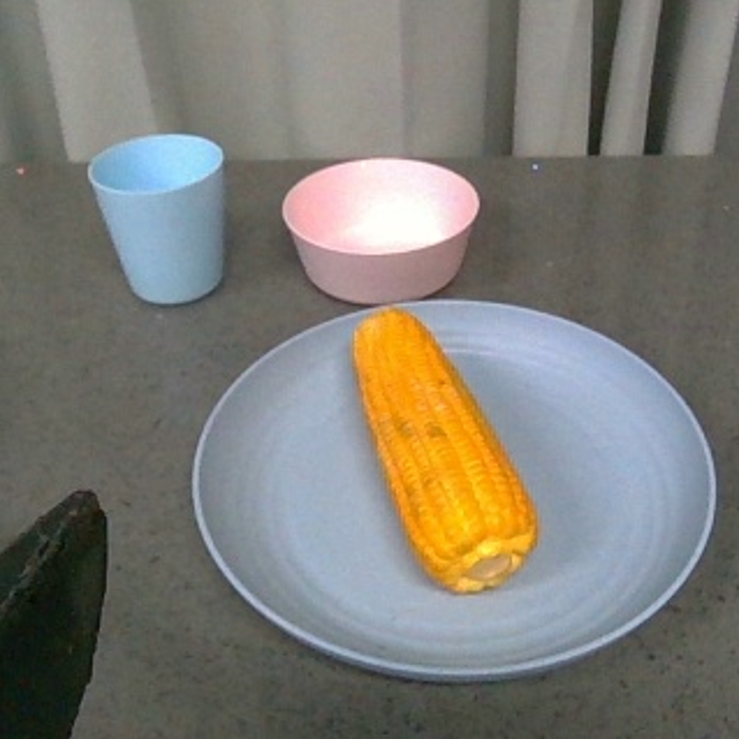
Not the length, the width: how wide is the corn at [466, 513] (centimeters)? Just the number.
4.7

